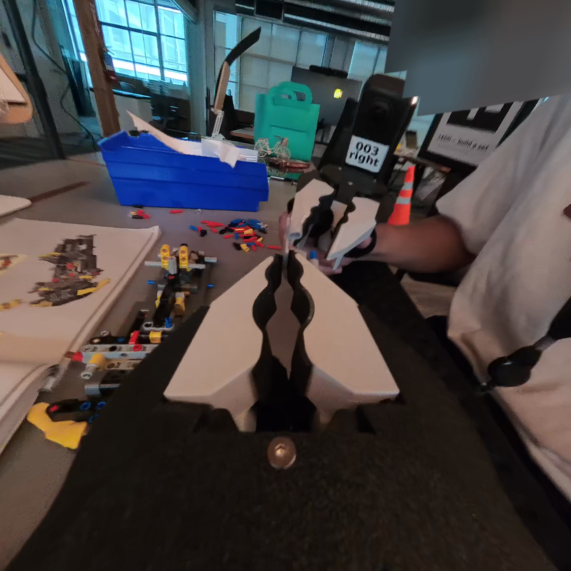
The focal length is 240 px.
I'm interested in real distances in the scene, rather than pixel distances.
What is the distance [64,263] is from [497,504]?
38.9 cm

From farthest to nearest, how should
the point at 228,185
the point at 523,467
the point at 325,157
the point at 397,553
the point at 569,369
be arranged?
the point at 325,157 > the point at 228,185 > the point at 569,369 > the point at 523,467 > the point at 397,553

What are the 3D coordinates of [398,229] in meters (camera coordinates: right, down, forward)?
(0.173, -0.086, 0.369)

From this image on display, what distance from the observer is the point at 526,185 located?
0.28 m

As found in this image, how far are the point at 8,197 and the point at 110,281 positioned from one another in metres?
0.32

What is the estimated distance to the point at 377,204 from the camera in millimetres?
222

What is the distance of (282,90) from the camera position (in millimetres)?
1154

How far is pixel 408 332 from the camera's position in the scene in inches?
9.89

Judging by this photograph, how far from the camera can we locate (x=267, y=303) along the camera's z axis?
101mm

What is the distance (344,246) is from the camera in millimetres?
172

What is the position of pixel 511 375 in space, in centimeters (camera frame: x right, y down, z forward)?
(21.1, 8.4, 22.3)

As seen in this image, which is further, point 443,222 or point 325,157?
point 325,157

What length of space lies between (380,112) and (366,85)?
0.95 inches

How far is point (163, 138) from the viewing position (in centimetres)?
39.1

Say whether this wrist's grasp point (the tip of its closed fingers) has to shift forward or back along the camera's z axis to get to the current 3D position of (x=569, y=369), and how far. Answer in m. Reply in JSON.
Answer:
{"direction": "forward", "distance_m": 0.052}

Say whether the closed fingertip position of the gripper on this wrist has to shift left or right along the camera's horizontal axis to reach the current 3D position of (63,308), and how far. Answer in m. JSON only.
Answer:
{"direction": "left", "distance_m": 0.209}

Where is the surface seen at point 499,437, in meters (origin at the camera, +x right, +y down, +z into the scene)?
(0.154, 0.109, 0.172)

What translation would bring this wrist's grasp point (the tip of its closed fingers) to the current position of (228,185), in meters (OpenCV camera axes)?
(-0.113, -0.186, 0.326)

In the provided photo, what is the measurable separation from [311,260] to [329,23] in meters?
7.32

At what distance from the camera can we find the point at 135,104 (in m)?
4.16

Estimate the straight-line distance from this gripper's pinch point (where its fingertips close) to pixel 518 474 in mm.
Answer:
202

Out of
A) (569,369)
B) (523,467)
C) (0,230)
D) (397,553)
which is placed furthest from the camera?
(0,230)

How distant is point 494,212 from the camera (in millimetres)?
331

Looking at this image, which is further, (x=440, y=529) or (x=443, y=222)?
(x=443, y=222)

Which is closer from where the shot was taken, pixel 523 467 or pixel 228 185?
pixel 523 467

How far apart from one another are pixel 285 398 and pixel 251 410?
1.11 inches

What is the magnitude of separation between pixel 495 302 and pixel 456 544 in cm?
32.8
